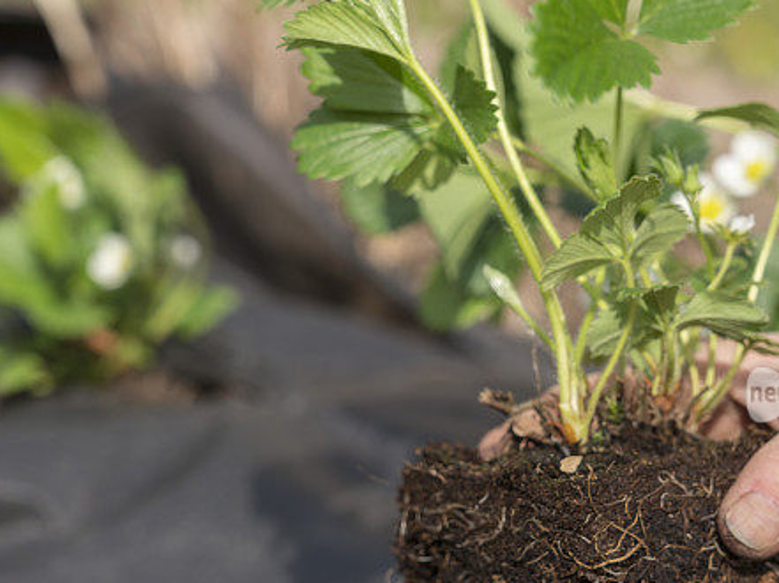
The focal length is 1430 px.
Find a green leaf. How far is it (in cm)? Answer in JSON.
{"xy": [384, 121], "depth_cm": 34.5}
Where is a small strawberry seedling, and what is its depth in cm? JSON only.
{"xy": [76, 249], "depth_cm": 68.6}
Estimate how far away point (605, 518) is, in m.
0.332
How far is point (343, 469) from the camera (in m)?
0.620
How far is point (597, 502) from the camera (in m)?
0.333
